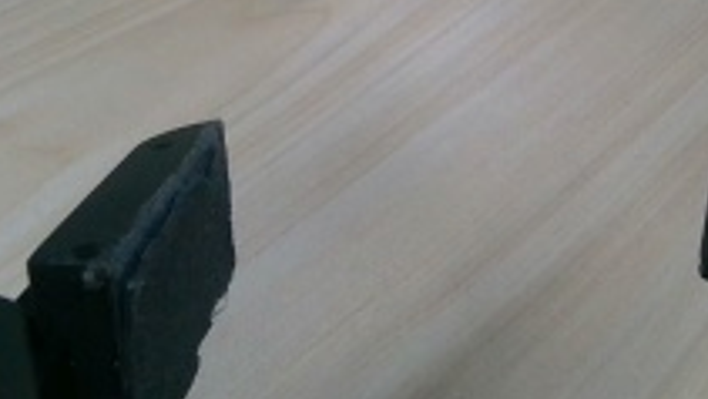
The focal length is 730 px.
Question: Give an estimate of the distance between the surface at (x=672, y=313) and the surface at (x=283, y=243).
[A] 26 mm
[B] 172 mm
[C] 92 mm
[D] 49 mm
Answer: [C]

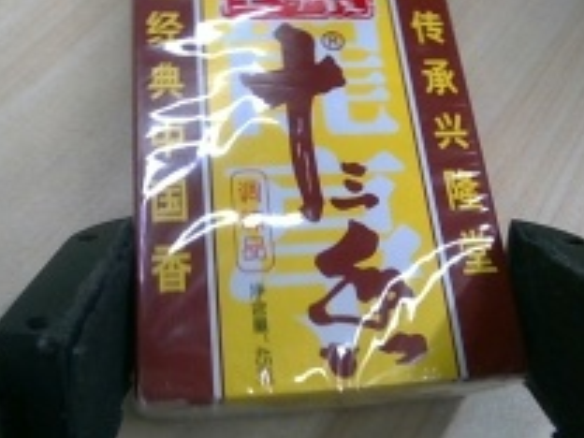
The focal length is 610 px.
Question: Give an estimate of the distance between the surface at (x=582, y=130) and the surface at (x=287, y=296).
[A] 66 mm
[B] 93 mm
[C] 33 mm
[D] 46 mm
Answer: [B]

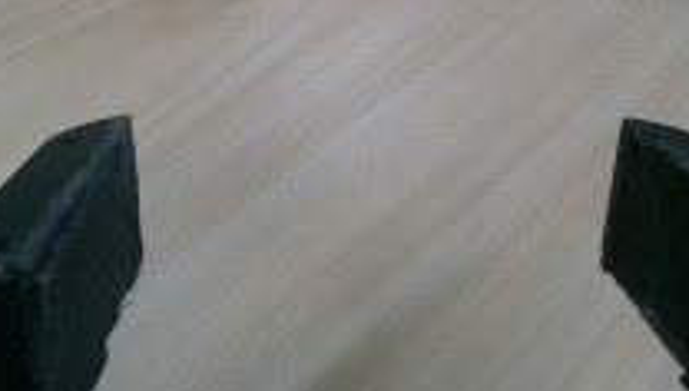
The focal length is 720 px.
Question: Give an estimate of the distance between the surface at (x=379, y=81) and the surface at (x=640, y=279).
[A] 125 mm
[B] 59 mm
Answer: [A]

